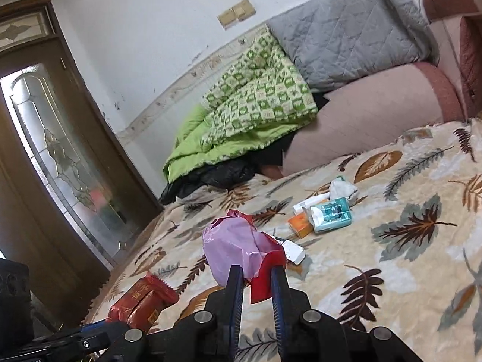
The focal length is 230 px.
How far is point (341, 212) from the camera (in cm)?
42.7
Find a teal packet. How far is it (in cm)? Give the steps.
Location: (328, 215)
Endpoints: (325, 202), (333, 229)
Apparent size = √((333 - 325)² + (229 - 202)²) = 28 px
Actual size ≈ 5.6 cm
Depth = focal length · actual size / apparent size = 230 · 5.6 / 28 = 46.0 cm
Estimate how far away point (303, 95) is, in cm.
64.5
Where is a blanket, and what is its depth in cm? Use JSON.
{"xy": [262, 99], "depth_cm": 72.7}
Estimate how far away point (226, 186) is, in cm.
84.5
